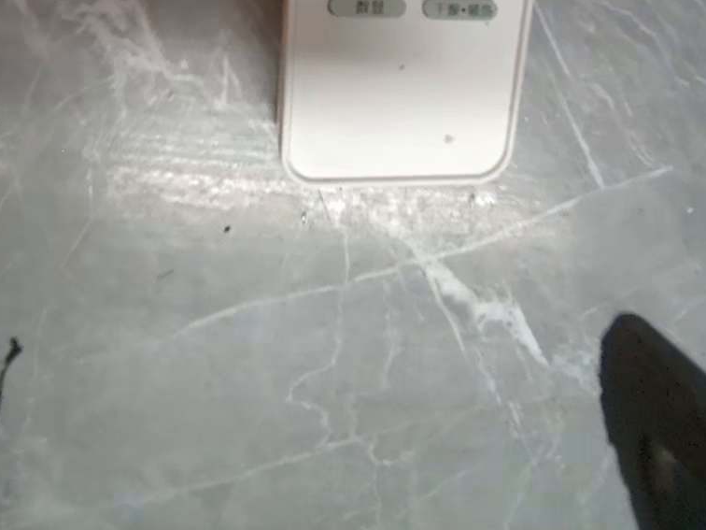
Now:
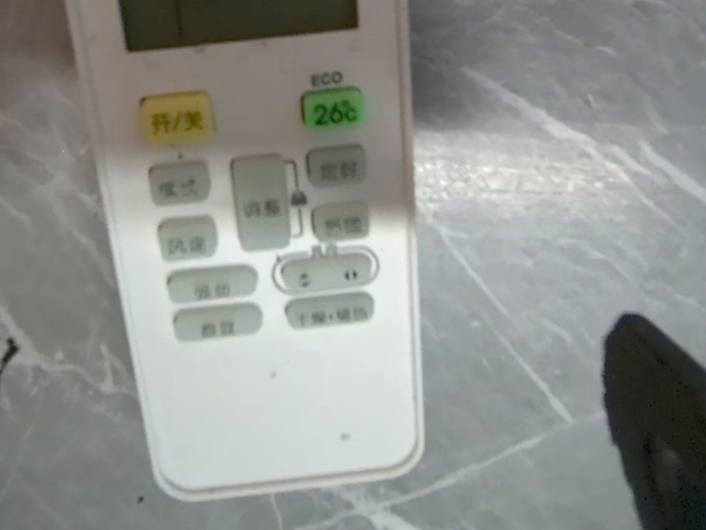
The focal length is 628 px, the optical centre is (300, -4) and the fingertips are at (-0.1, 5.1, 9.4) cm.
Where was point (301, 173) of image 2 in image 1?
out of view
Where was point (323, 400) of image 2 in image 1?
[437, 99]
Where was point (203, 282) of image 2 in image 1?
out of view
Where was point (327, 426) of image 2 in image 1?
[436, 126]
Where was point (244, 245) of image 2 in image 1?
out of view
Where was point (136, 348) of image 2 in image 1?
[294, 18]
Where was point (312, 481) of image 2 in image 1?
[413, 184]
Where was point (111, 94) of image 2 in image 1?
out of view
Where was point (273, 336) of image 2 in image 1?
[411, 24]
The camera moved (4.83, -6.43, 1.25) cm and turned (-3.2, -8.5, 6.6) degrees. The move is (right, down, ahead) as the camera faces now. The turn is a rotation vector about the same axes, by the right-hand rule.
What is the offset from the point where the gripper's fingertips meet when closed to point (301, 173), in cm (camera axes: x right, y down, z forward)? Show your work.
Same point in image 1: out of view, so can't triangulate
Depth by eye ≈ 11.0 cm
Right of the camera ≈ 0.0 cm
Down from the camera ≈ 2.9 cm
Offset = (right, down, depth) - fingertips = (0.0, 2.9, 11.0) - (-0.1, 5.1, 9.4) = (0.1, -2.2, 1.6) cm
Between the fingers? no
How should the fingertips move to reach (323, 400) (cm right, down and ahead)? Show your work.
Same point in image 1: (437, 99)
Lens distortion: small
With the camera's turn undone = (437, 99) rotated by (3.2, 8.5, -6.6) degrees = (547, 45)
Parallax in y = 45 - 400 = -355 px
Pixels from centre = 45 - (-4) = 49 px
Depth = (focal length · move down - pixels from centre · move ahead) / parallax = (628 · (-6.43) - 49 · 1.25) / (-355) = (-4038.04 - 61.25) / (-355) = -4099.29 / (-355) = 11.5 cm
Right of the camera ≈ 0.4 cm
Down from the camera ≈ 6.9 cm
Offset = (right, down, depth) - fingertips = (0.4, 6.9, 11.5) - (-0.1, 5.1, 9.4) = (0.5, 1.8, 2.1) cm
Between the fingers? no
